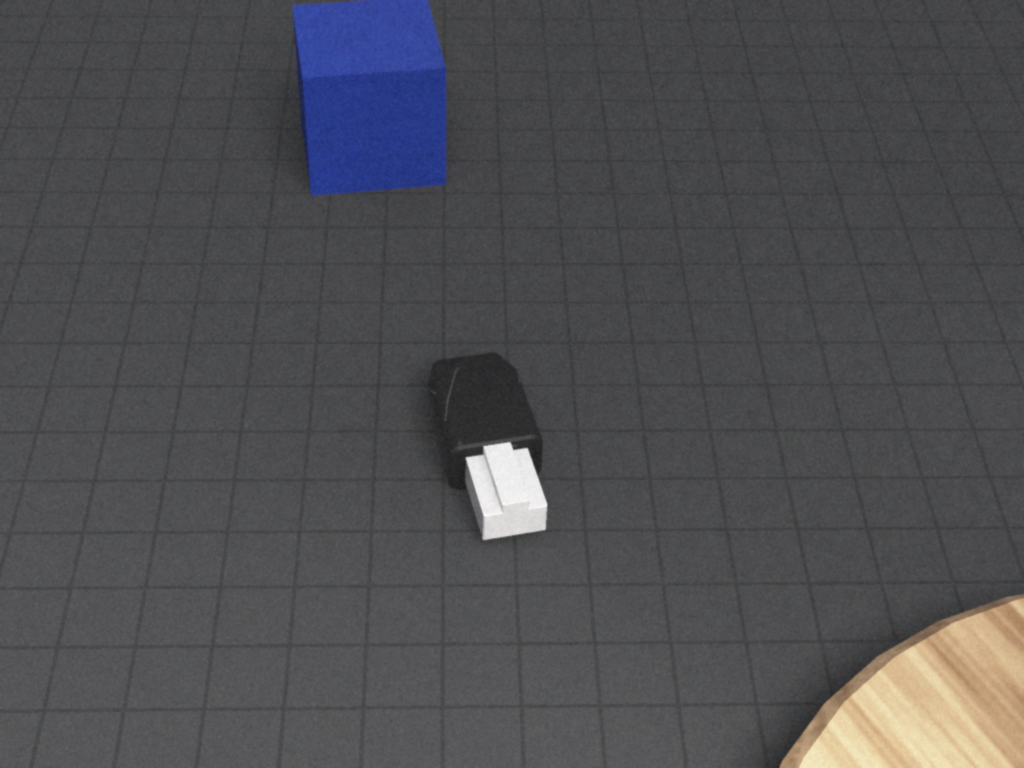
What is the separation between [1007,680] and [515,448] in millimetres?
95

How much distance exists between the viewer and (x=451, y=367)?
0.313 metres

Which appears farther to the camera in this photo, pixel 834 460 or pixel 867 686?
pixel 834 460

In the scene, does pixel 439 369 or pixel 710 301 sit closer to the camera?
pixel 439 369

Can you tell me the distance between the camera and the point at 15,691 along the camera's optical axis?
0.880 ft

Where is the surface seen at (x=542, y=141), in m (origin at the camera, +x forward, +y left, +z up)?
(0.389, -0.007, 0.058)

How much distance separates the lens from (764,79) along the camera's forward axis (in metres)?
0.412

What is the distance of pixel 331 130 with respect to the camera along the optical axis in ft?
1.181

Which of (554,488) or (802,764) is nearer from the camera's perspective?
(802,764)

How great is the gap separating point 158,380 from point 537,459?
0.079 meters

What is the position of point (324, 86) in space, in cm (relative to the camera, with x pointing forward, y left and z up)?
(35.2, 4.1, 6.4)

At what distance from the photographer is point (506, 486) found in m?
0.290

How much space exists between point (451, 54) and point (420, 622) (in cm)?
18.5

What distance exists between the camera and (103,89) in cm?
40.1

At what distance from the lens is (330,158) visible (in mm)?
365

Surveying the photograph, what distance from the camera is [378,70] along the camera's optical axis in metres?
0.353

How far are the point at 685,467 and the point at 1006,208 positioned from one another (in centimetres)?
11.7
